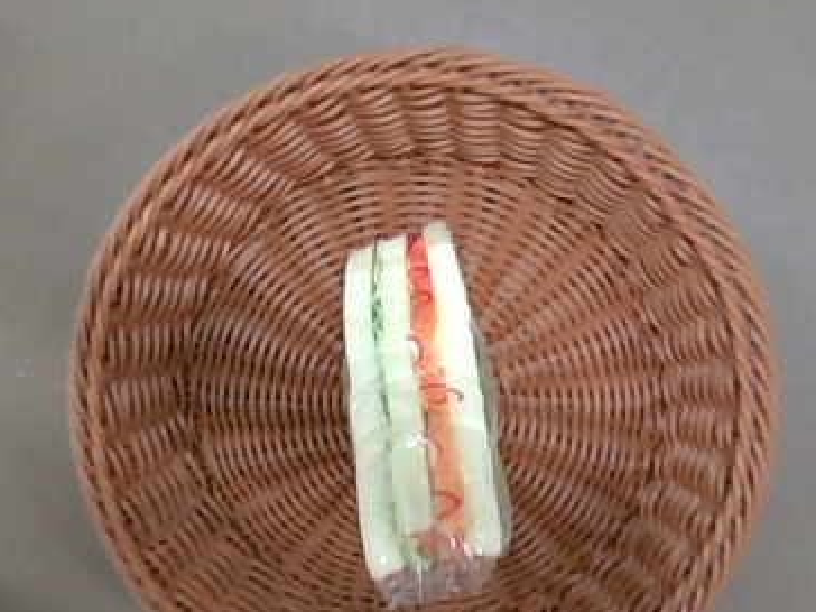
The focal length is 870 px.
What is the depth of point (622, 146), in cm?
33.4
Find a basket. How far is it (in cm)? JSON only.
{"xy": [205, 512], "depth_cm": 40.8}
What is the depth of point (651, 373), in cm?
39.4
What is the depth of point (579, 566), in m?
0.410
